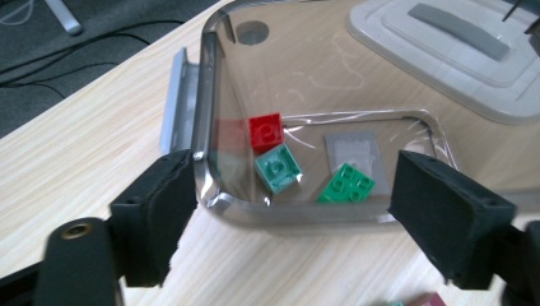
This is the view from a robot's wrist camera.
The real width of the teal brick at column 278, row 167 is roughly 34 millimeters.
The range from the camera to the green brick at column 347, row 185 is 239 millimeters.
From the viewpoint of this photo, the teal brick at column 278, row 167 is 256 millimeters away.
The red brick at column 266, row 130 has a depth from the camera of 271 millimeters.
